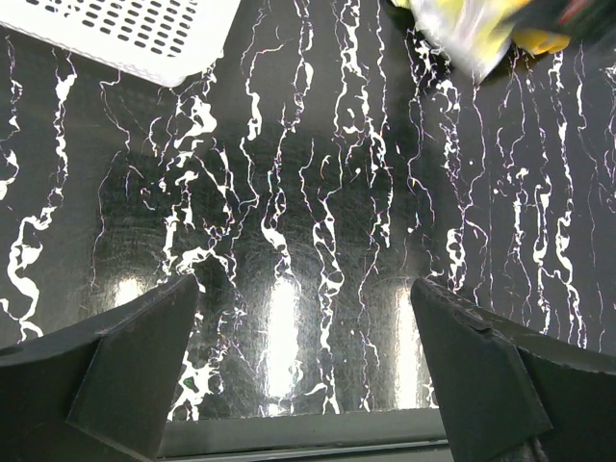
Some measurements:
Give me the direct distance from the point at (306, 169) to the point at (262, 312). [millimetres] Approximately 156mm.
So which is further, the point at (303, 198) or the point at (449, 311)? The point at (303, 198).
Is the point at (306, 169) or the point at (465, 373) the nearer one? The point at (465, 373).
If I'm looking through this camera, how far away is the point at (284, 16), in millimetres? Approximately 418mm.
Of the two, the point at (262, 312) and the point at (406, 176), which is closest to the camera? The point at (262, 312).
